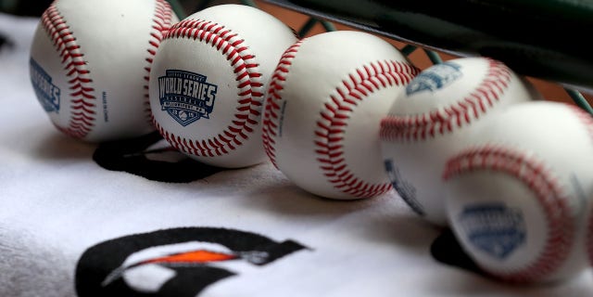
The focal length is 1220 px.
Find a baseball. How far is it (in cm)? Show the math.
Pixel: (443, 123)
Opposite edges: (395, 188), (491, 60)
Size in the image = sqrt((491 - 395)**2 + (188 - 60)**2) = 160 px
Real size ~ 7.0 cm
Depth = focal length * real size / size in the image = 1220 * 7.0 / 160 = 53.4 cm
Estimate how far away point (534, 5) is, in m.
0.557
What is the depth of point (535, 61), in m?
0.559
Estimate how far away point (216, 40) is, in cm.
60.0
